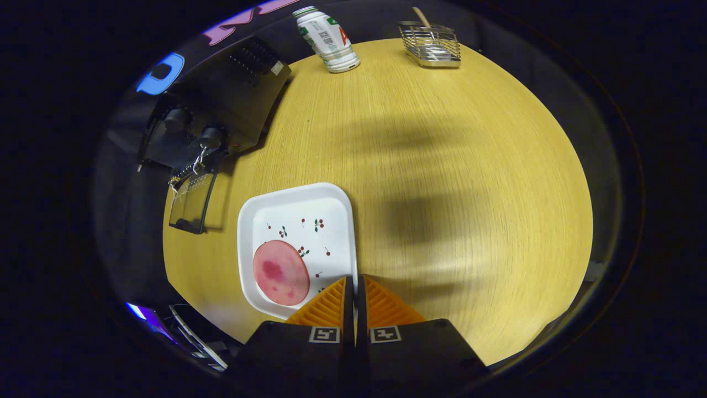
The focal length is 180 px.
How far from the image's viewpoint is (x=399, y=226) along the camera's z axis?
0.152 meters

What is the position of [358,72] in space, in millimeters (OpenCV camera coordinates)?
(1, -255, 219)

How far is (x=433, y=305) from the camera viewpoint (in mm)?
126

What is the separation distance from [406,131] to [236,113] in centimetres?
21.8

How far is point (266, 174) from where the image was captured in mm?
216

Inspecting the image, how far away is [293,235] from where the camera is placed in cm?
18.1

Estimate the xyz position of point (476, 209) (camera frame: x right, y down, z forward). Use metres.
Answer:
(0.103, 0.003, 0.134)

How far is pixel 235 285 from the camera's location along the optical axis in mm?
203

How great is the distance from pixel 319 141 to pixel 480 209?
0.625 ft

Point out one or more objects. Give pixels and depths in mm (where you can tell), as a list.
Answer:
- black toaster oven [221,105]
- white square plate [297,221]: 183 mm
- white bottle [327,38]
- round wooden table [442,166]: 151 mm
- wire basket [431,45]

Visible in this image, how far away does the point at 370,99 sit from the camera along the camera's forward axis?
0.194 metres

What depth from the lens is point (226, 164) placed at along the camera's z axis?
26.3 cm

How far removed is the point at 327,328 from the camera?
0.066m

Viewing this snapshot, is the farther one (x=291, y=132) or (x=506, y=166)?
(x=291, y=132)

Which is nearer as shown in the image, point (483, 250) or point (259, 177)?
point (483, 250)

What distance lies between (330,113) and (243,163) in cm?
16.5

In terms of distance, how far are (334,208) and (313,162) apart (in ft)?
0.223

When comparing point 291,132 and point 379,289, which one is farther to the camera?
point 291,132
